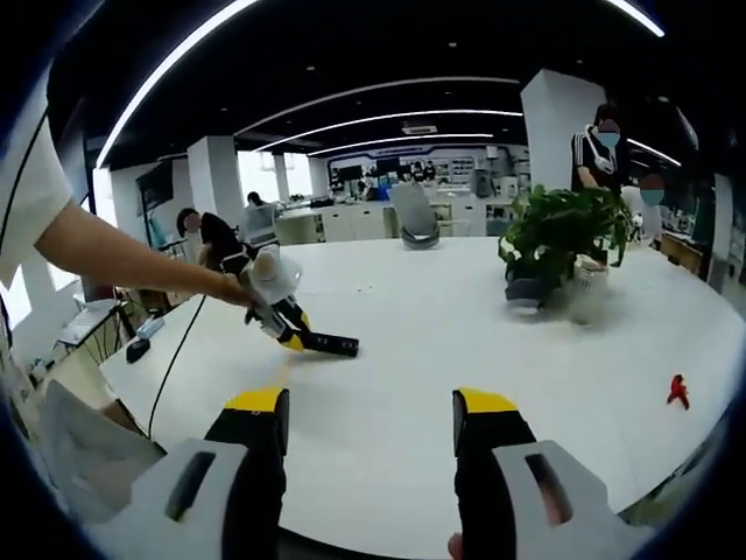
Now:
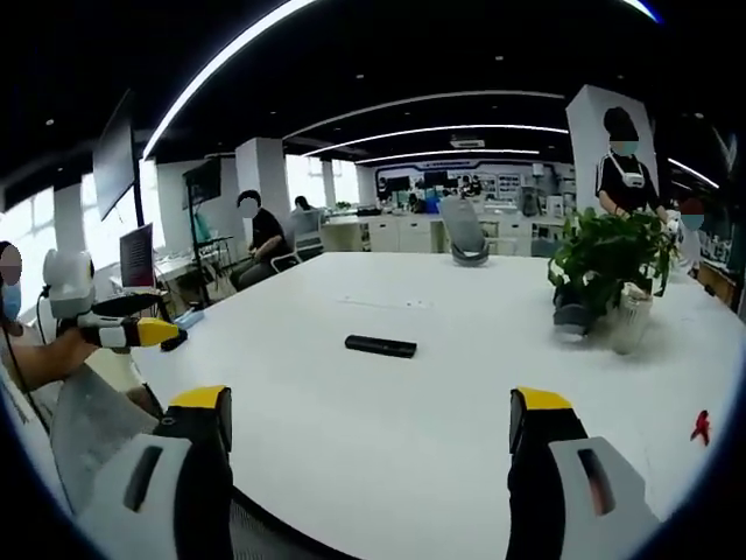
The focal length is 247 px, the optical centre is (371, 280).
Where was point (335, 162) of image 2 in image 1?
[287, 155]
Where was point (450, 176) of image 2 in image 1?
[403, 163]
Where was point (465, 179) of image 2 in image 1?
[418, 164]
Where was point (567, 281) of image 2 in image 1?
[518, 257]
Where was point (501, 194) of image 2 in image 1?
[455, 177]
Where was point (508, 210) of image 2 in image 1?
[462, 193]
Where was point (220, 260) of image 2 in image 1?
[178, 265]
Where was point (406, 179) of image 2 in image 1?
[358, 167]
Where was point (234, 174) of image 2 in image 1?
[187, 174]
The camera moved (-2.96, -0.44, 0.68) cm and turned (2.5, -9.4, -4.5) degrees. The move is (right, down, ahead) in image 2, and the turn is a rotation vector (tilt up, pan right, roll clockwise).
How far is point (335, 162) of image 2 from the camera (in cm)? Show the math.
Match in image 1: (287, 155)
Lens distortion: too large to triangulate
Depth ≈ 424.4 cm
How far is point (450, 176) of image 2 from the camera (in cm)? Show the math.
Match in image 1: (403, 163)
Lens distortion: too large to triangulate
Depth ≈ 383.8 cm
